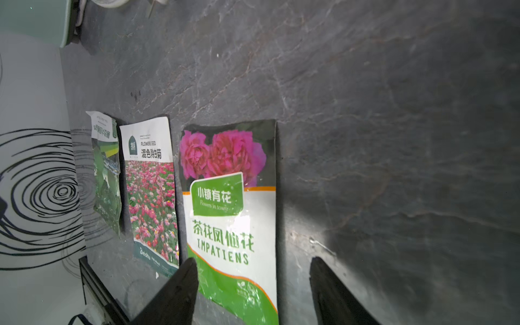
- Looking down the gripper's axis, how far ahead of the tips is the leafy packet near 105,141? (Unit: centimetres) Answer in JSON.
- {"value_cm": 19.7}
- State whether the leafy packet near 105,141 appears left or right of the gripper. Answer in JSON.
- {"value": "left"}
